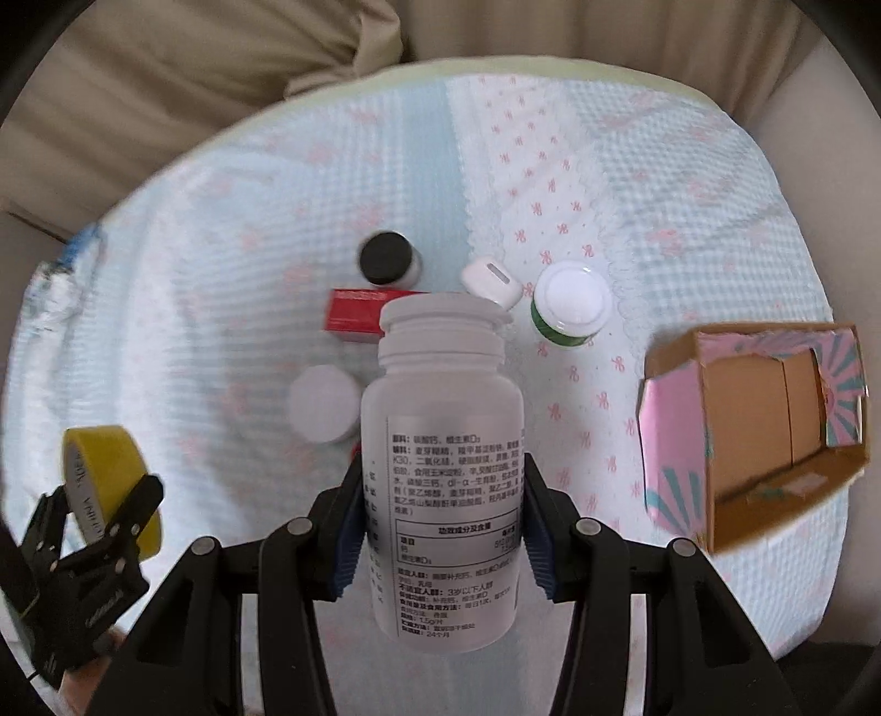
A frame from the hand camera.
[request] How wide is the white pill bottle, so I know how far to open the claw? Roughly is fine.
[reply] About 4cm across.
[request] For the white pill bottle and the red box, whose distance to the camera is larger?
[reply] It would be the red box.
